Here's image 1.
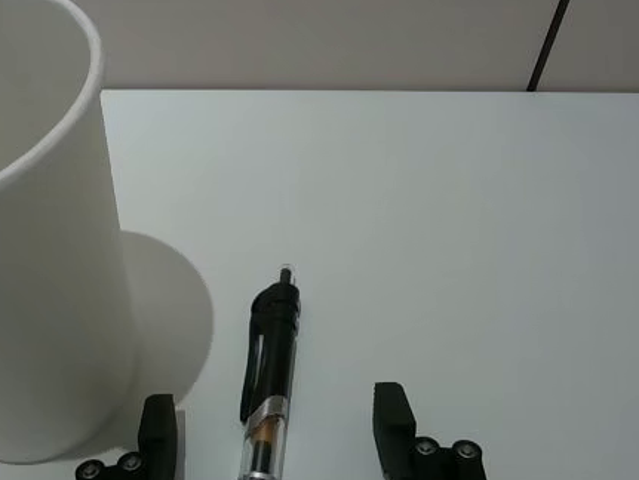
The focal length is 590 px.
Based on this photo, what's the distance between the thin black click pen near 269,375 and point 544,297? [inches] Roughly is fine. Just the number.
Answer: 4
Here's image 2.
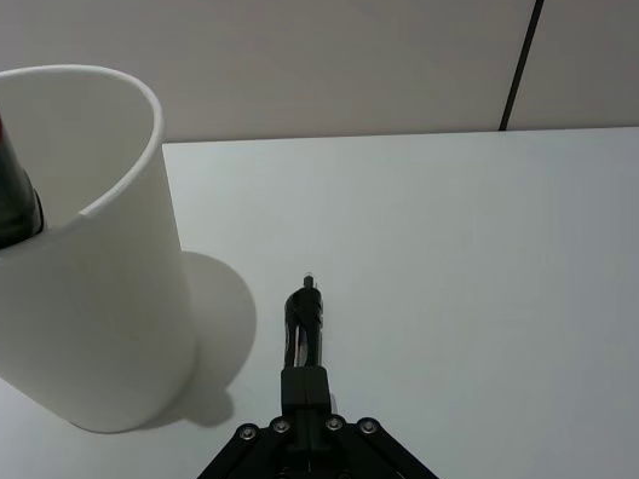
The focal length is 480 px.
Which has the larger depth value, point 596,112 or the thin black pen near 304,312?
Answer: point 596,112
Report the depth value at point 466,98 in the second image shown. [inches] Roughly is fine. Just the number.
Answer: 12
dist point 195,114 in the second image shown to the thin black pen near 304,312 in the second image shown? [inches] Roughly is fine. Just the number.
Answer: 7
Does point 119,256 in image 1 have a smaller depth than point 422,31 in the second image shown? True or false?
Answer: true
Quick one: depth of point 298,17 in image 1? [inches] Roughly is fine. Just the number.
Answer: 11
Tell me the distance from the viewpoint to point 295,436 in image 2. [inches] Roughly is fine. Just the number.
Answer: 5
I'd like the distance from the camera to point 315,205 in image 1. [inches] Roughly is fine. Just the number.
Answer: 9
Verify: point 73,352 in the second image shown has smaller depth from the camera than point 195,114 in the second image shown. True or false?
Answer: true
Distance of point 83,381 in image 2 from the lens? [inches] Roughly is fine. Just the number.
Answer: 5
